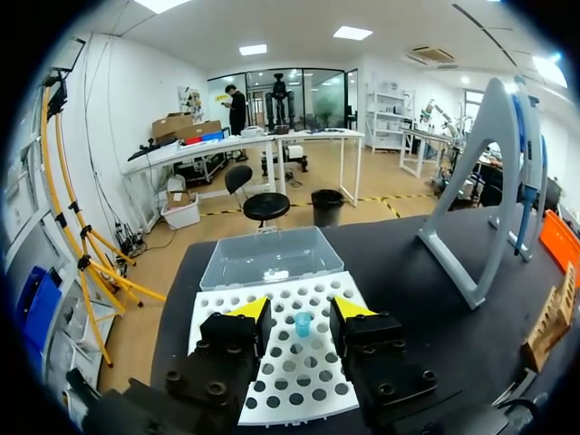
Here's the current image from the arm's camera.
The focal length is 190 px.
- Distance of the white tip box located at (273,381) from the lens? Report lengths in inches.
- Close to 3.2 inches.
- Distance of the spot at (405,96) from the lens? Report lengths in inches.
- Close to 133.1 inches.
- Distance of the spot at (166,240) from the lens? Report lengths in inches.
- Close to 60.8 inches.
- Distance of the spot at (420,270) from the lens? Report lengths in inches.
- Close to 8.9 inches.
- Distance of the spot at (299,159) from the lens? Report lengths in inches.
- Close to 112.3 inches.
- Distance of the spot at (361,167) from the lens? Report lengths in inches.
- Close to 119.0 inches.
